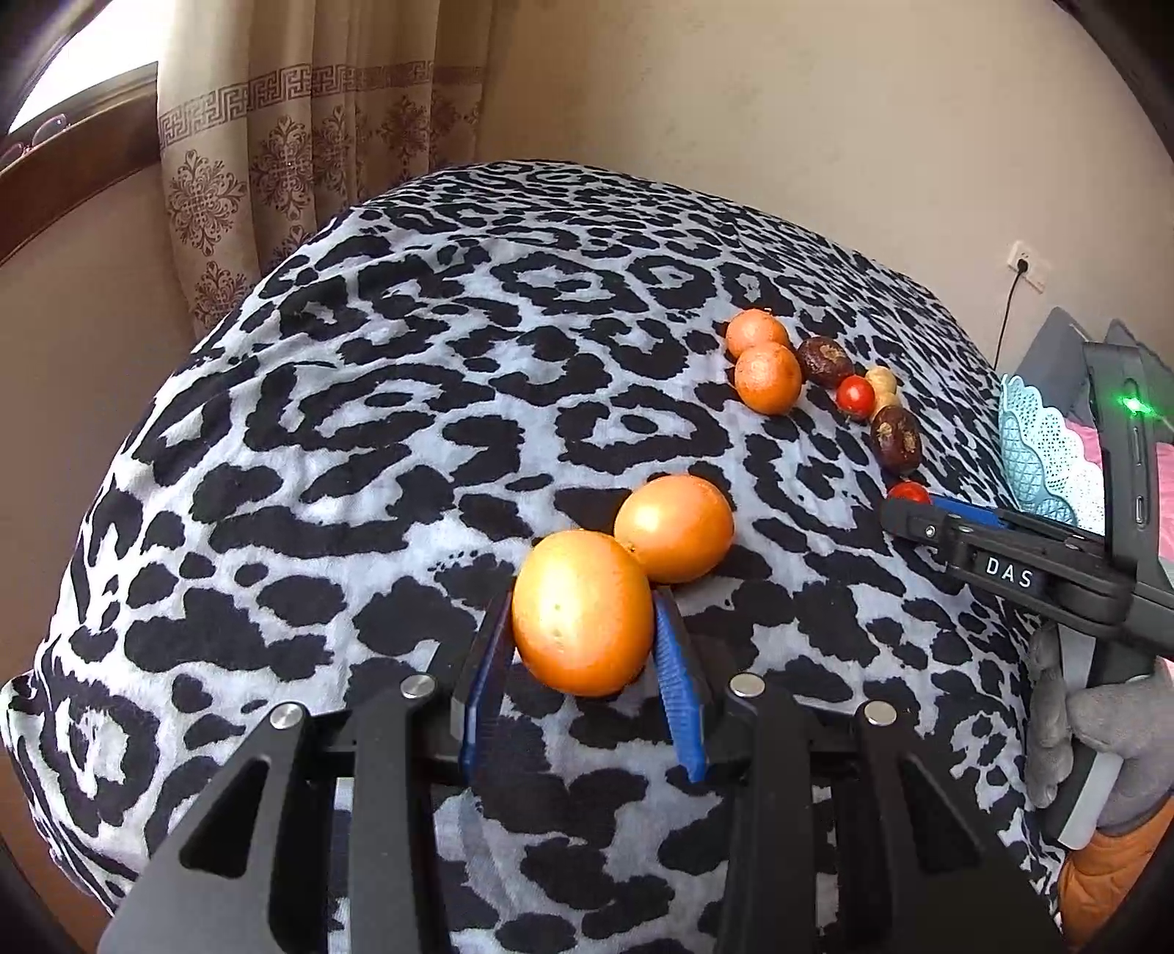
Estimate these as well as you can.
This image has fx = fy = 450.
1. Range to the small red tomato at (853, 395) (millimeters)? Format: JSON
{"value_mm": 241}
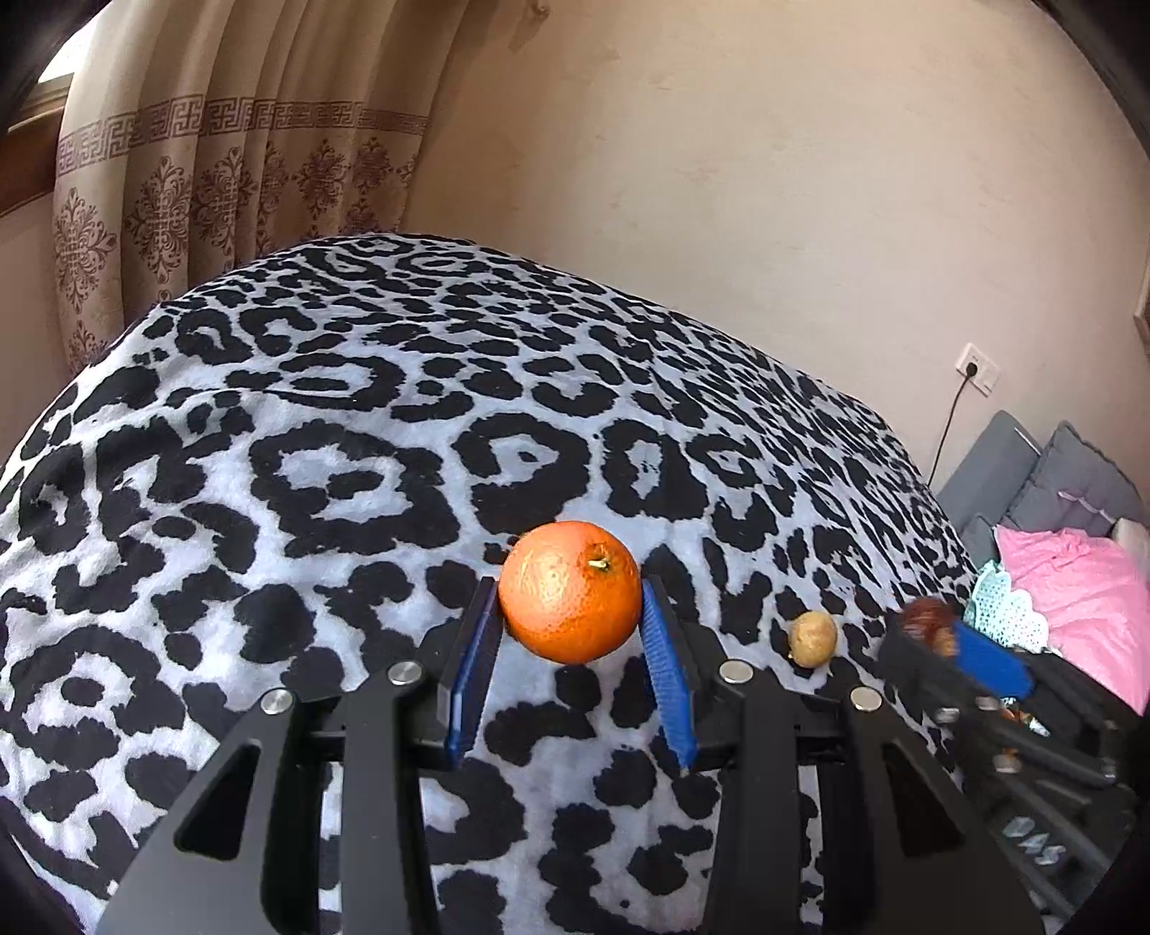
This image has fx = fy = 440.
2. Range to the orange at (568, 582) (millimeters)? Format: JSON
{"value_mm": 104}
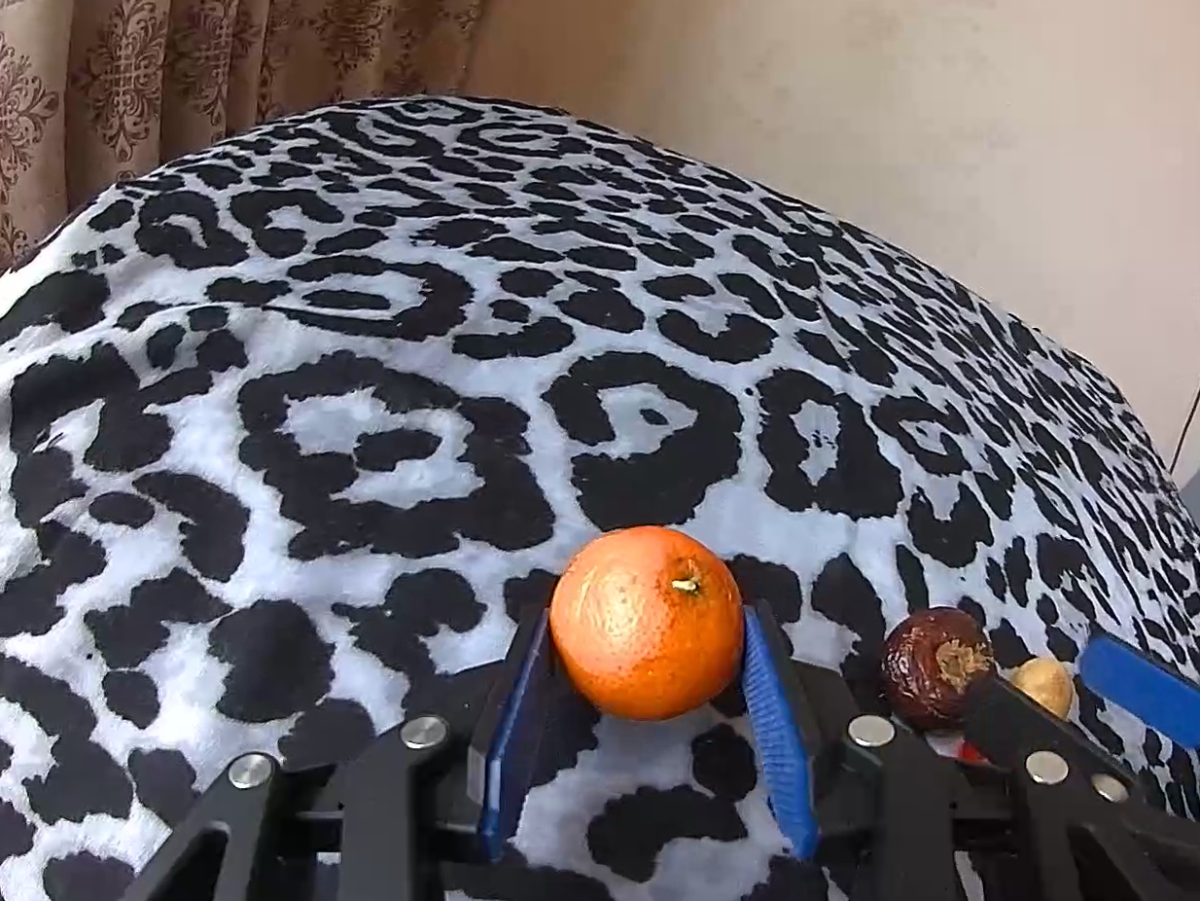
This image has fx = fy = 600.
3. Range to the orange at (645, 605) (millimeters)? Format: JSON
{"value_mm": 104}
